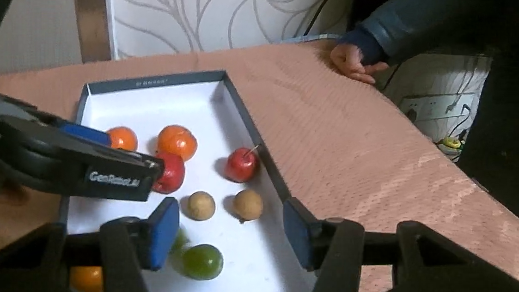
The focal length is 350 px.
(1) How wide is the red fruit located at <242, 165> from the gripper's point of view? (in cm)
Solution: 3.0
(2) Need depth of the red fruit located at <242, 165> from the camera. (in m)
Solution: 0.308
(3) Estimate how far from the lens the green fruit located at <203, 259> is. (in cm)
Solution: 22.4
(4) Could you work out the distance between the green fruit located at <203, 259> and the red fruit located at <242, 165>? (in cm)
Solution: 10.5
